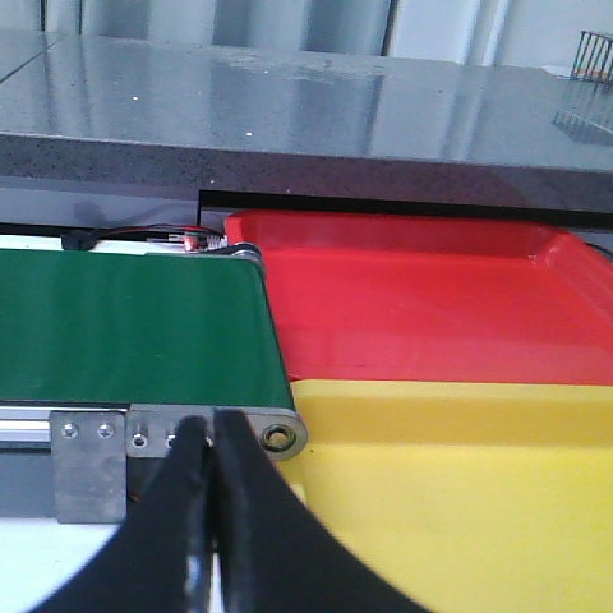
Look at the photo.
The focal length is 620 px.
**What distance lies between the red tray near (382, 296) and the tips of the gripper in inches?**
17.3 inches

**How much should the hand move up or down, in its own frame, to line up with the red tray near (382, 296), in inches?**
down: 4.7 inches

